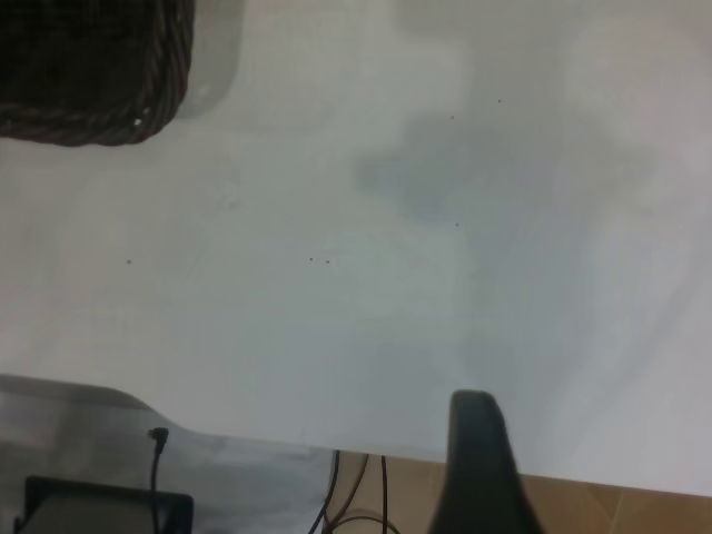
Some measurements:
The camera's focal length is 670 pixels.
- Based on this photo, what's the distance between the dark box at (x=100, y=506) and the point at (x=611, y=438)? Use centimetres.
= 62.3
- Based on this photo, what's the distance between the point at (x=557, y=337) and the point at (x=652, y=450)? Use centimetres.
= 10.2
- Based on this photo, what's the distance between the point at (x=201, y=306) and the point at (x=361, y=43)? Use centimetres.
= 17.8
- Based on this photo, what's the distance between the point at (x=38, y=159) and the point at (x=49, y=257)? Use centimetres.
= 5.8
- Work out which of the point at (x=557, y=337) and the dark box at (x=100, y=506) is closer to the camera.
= point at (x=557, y=337)
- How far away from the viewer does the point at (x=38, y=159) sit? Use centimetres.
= 38.5
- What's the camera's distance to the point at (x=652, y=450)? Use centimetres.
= 43.6
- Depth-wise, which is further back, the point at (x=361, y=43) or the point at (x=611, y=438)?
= point at (x=611, y=438)
